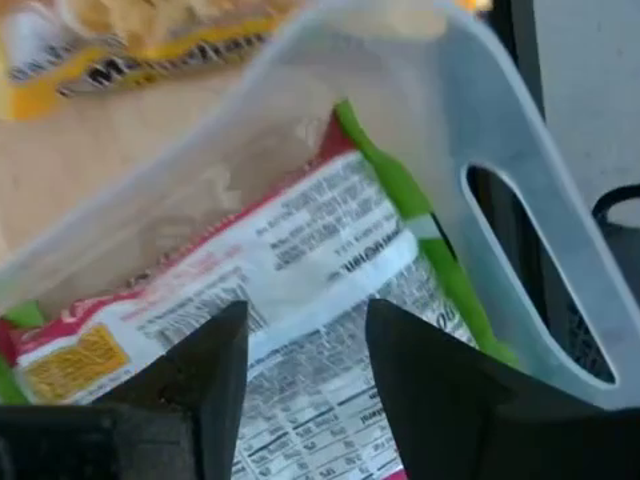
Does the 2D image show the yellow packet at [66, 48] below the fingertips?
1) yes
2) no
2) no
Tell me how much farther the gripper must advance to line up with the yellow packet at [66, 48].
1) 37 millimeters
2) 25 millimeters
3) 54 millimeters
2) 25 millimeters
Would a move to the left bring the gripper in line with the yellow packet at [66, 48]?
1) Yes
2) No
1) Yes
